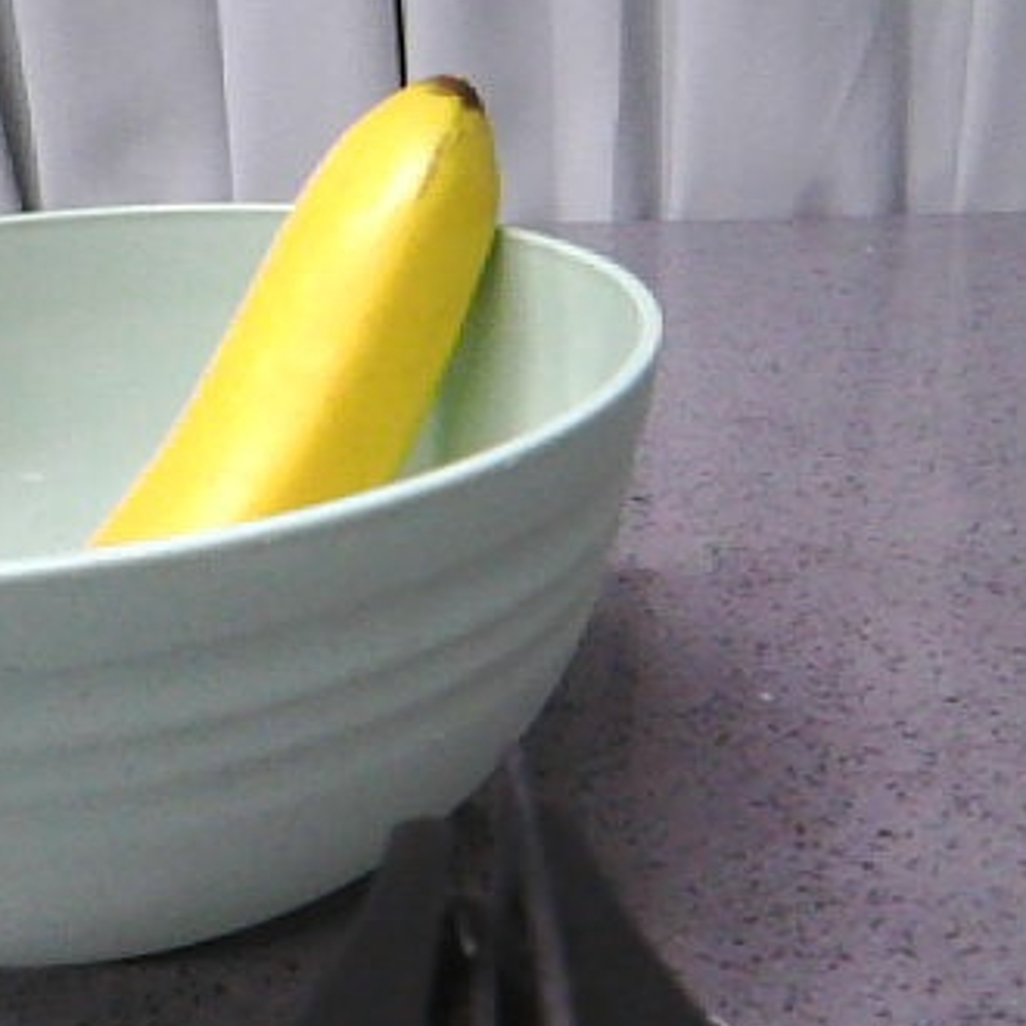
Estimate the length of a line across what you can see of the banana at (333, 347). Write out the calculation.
Real size ≈ 4.2 cm
Edges: (246, 294), (429, 406)
Apparent size = √((429 - 246)² + (406 - 294)²) = 215 px
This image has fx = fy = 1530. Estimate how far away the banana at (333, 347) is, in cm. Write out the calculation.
Distance from the camera = focal length · real size / apparent size = 1530 · 4.2 / 215 = 29.9 cm
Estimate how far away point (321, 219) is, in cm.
29.9
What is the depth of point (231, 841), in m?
0.20
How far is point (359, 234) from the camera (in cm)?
29.4
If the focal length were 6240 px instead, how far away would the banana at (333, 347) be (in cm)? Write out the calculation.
Distance from the camera = focal length · real size / apparent size = 6240 · 4.2 / 215 = 121.9 cm
